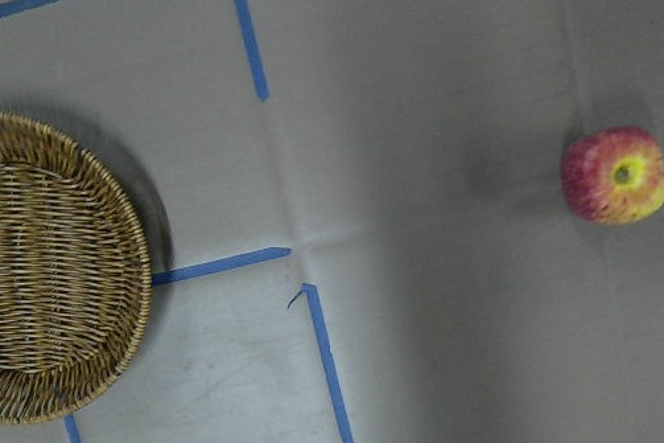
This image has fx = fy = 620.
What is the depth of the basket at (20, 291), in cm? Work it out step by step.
Physical span ≈ 24.6 cm
Endpoints: (20, 117), (20, 422)
Apparent span = 422 - 117 = 305 px
Distance from the camera = focal length * physical span / apparent span = 620 * 24.6 / 305 = 50.0 cm
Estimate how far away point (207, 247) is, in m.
0.51
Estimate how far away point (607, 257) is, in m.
0.50
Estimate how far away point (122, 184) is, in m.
0.51
